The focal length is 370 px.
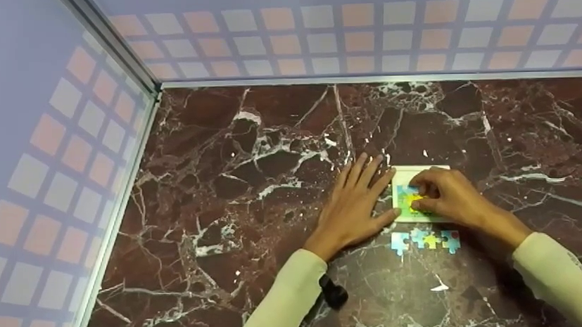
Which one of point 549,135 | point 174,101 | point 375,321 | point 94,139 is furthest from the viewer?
point 174,101

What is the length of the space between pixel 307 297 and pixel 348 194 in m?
0.190

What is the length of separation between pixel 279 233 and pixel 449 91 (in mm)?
459

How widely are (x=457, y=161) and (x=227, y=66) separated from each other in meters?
0.549

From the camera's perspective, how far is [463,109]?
723mm

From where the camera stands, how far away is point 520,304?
0.551 metres

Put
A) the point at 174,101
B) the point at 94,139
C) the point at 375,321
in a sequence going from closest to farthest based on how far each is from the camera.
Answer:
the point at 375,321 → the point at 94,139 → the point at 174,101

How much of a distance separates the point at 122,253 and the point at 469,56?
79.2 centimetres

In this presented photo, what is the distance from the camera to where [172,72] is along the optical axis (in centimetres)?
91.3

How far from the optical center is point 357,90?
0.793 metres

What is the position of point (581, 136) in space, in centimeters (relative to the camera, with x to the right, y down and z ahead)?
(55.8, -5.1, 64.5)

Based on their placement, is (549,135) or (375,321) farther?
(549,135)

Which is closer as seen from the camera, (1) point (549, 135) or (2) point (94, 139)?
(1) point (549, 135)

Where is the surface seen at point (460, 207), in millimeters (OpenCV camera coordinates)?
(265, 68, 552)

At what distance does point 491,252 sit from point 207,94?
67.3cm

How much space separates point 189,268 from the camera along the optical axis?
691 millimetres

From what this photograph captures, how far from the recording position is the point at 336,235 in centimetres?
61.5

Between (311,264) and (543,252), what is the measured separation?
12.88 inches

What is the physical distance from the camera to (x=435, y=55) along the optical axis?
75.9 cm

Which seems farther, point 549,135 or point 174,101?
point 174,101

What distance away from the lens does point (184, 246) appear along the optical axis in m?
0.713

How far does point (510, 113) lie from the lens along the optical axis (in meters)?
0.697

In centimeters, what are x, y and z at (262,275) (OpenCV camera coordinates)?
(-4.7, 19.3, 65.8)
